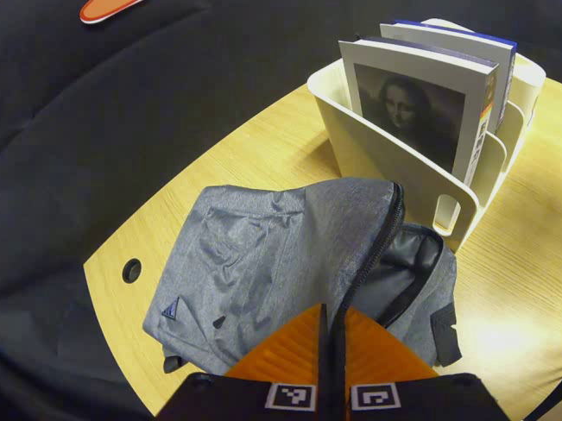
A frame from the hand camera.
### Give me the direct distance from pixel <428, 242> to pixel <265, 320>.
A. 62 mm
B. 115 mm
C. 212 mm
C. 212 mm

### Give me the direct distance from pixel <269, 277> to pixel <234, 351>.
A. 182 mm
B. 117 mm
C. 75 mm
B. 117 mm

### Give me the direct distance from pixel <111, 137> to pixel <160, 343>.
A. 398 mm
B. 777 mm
A. 398 mm

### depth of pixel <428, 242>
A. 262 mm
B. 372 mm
A. 262 mm

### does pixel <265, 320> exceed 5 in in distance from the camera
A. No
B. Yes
B. Yes

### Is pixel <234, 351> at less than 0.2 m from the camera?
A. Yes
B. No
B. No

